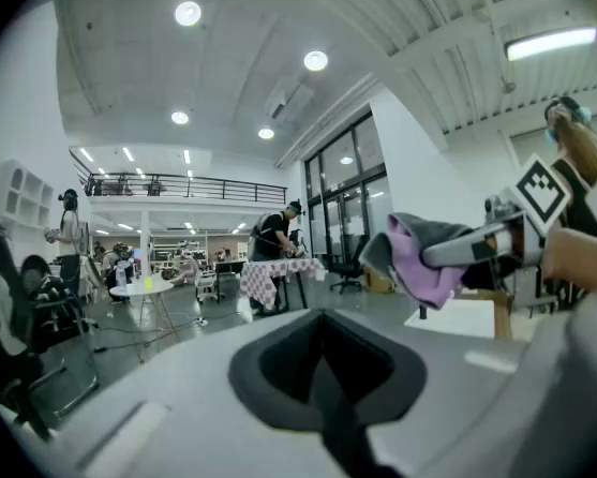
| the spot at (x=409, y=185) depth | 2.6 m. |
| the spot at (x=308, y=158) camera range | 5.9 m. |
| camera range to the spot at (x=204, y=204) | 5.0 m. |
| the spot at (x=225, y=102) z distance from camera | 4.1 m. |
| measured depth of the spot at (x=400, y=113) | 2.5 m. |
| depth to the spot at (x=318, y=224) | 5.7 m. |
